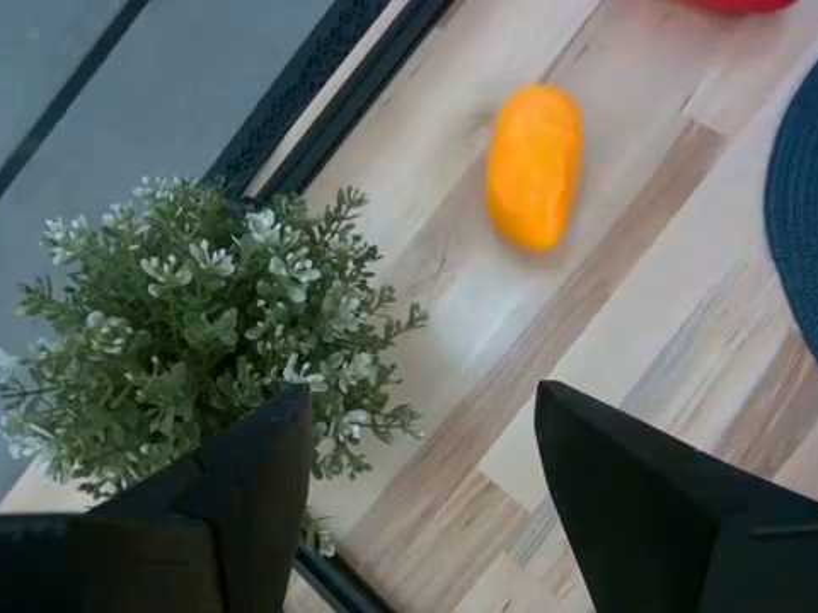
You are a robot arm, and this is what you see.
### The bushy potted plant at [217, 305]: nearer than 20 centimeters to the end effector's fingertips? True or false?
true

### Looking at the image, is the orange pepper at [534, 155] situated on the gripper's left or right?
right

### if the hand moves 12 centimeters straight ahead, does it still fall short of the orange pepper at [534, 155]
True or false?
true

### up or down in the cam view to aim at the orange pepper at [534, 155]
up

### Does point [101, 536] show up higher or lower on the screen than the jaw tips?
lower

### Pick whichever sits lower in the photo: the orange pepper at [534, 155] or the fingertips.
the fingertips

